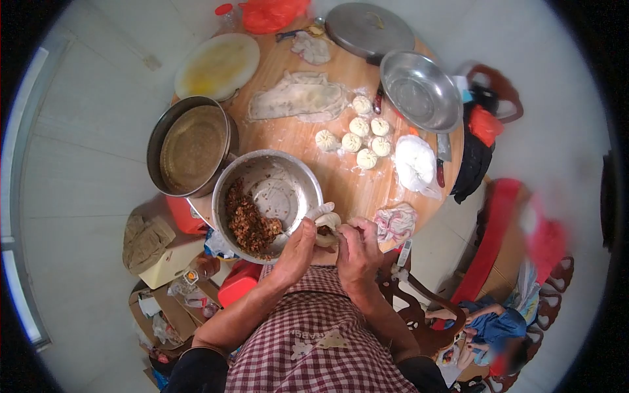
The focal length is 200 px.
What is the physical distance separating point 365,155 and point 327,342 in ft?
1.83

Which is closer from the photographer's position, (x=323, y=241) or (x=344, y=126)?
(x=323, y=241)

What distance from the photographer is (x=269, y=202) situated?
2.207ft

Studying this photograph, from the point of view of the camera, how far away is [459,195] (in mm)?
946

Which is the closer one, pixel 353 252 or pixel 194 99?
pixel 353 252

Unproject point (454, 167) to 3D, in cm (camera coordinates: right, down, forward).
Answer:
(60.0, -13.7, 65.8)

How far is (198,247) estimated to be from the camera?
112.8 cm

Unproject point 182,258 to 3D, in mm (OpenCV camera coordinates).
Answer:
(-728, 334, 975)

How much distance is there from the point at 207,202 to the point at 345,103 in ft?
2.03

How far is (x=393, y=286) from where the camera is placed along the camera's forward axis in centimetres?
91.5

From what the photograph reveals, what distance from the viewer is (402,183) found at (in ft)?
2.18

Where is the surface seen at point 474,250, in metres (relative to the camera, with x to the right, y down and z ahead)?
(1.335, 0.402, 1.168)

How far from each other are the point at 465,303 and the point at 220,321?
153.0 centimetres

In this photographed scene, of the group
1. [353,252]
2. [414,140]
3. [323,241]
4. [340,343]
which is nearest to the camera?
[340,343]

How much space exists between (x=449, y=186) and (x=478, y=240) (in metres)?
1.13

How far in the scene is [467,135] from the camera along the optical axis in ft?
2.43

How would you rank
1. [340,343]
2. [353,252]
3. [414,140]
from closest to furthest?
1. [340,343]
2. [353,252]
3. [414,140]

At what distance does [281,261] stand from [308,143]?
1.532 ft

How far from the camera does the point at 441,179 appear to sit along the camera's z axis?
0.65 meters

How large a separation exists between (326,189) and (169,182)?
24.34 inches

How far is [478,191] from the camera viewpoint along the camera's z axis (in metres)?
1.21

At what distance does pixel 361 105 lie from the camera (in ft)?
2.10

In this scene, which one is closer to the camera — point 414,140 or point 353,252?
point 353,252
